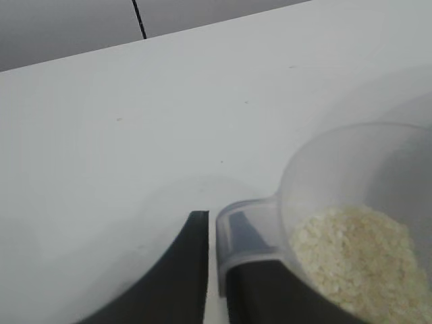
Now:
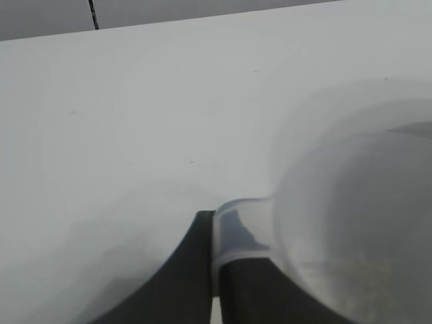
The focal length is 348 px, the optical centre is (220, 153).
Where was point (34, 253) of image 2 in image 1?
[84, 246]
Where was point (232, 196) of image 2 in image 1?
[262, 192]
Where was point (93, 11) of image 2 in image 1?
[140, 20]
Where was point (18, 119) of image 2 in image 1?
[75, 128]
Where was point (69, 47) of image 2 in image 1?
[119, 58]
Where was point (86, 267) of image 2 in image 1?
[126, 259]
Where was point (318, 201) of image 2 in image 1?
[352, 196]
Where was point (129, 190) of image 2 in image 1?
[166, 189]
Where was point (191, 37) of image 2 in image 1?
[230, 37]
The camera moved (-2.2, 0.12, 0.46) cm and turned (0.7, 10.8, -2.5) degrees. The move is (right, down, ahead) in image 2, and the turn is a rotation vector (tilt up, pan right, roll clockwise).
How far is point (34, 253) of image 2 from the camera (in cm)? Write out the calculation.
Match in image 1: (84, 246)
Lens distortion: small
Corrected for the turn = (84, 246) rotated by (-0.7, -10.8, 2.5) degrees = (-4, 252)
Disparity in x = -4 - 34 = -38 px
Pixels from centre = -4 - 220 = -224 px
Depth = (focal length × move right - pixels from centre × move ahead) / disparity = (348 × (-2.2) - (-224) × 0.46) / (-38) = (-765.6 - (-103.04)) / (-38) = -662.56 / (-38) = 17.4 cm
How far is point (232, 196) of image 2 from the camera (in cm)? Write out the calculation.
Match in image 1: (262, 192)
Lens distortion: small
Corrected for the turn = (262, 192) rotated by (-0.7, -10.8, 2.5) degrees = (194, 196)
Disparity in x = 194 - 232 = -38 px
Pixels from centre = 194 - 220 = -26 px
Depth = (focal length × move right - pixels from centre × move ahead) / disparity = (348 × (-2.2) - (-26) × 0.46) / (-38) = (-765.6 - (-11.96)) / (-38) = -753.64 / (-38) = 19.8 cm
